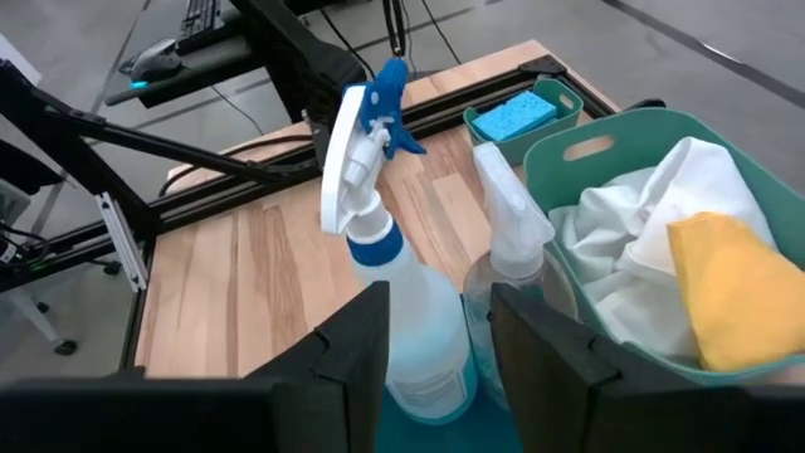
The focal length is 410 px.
By my estimate, the yellow cloth located at (742, 285) is 33.1 centimeters from the camera.
Relative to the end effector, the spray bottle located at (518, 263) falls on the right.
Along the tool axis, the spray bottle located at (518, 263) sits beyond the tool tip by 12.8 centimeters.
The lateral offset of the white cloth located at (610, 228) from the gripper fingertips is 19.9 centimeters to the right.
The forward offset of the white cloth located at (610, 228) from the gripper's fingertips along the approach axis is 29.0 centimeters.
I need to move sideways to line up with the yellow cloth located at (742, 285), and the move is 26.7 centimeters to the right.
